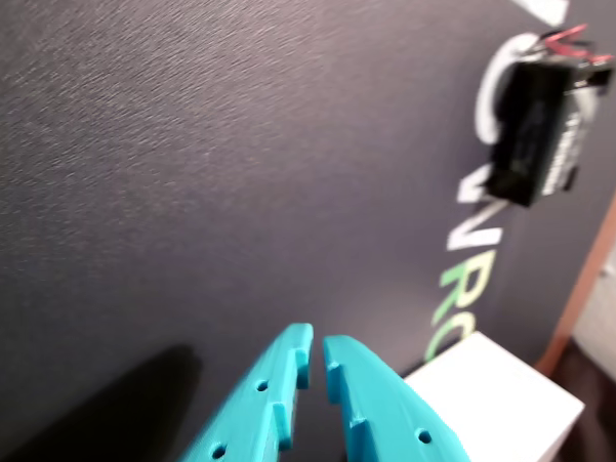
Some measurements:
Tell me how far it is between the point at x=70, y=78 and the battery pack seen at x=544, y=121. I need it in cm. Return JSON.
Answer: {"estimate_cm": 19.5}
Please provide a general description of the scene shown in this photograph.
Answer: The photograph shows a dark, finely textured surface bearing white and green lettering towards the right. A black rectangular device with red wires rests on the lettering near the upper right, and a white box-shaped object lies at the lower right. Turquoise gripper fingers extend into view from the bottom edge.
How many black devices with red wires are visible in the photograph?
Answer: One
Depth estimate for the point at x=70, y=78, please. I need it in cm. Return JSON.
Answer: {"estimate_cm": 7.8}
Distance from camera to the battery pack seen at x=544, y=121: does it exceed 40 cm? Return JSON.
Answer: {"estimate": false}
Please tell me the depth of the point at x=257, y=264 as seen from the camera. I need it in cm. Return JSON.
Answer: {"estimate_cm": 12.7}
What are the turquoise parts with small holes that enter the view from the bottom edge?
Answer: Gripper fingers
